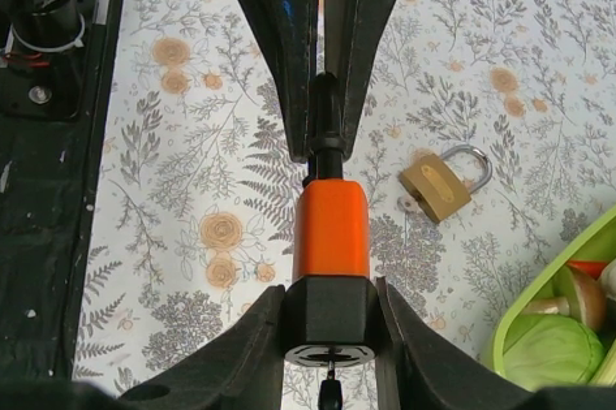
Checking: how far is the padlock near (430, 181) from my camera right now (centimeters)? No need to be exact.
around 54 cm

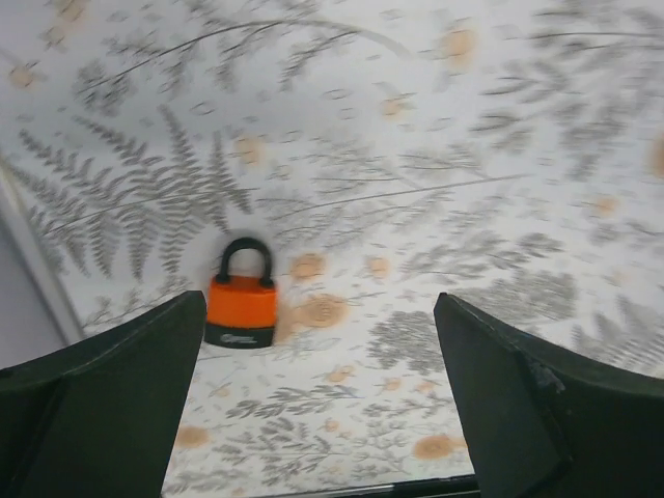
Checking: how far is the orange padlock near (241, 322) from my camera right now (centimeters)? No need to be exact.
around 25 cm

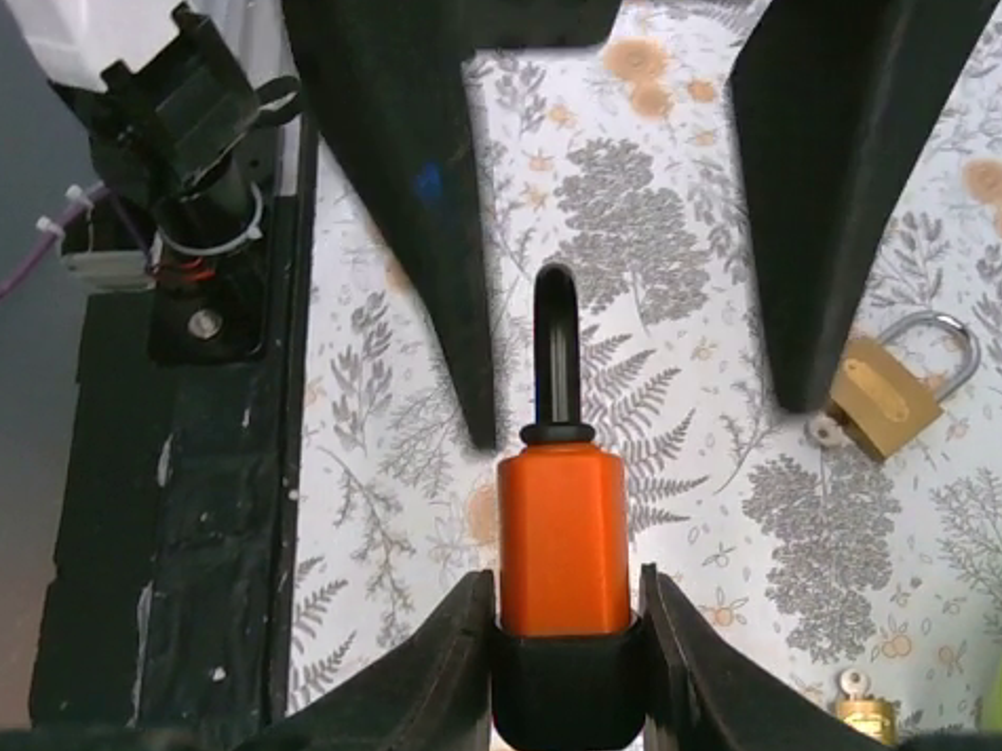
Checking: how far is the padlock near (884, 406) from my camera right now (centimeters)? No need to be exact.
around 48 cm

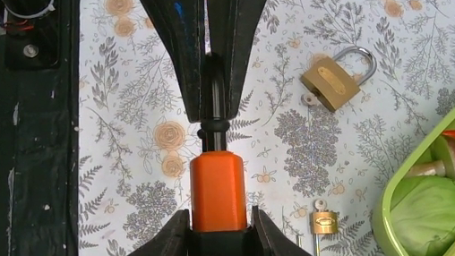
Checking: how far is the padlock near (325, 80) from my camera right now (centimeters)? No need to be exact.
around 47 cm

